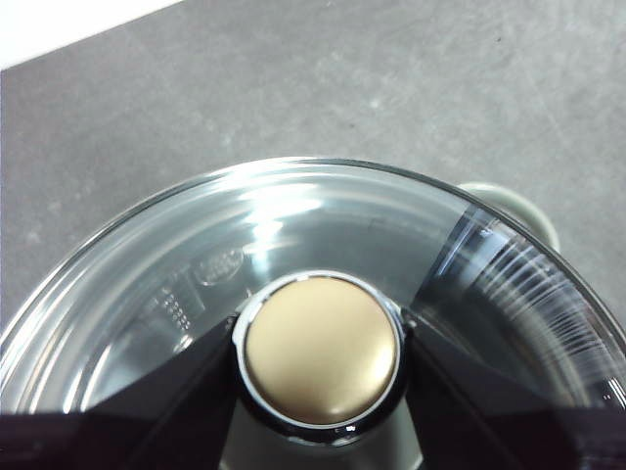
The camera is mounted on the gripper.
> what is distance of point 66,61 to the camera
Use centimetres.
48.5 cm
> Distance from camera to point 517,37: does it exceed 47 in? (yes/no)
no
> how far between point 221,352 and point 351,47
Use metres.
0.465 m
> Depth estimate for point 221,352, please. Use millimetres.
104 mm
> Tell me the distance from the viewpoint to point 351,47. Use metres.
0.499 m
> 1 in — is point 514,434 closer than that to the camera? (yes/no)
no
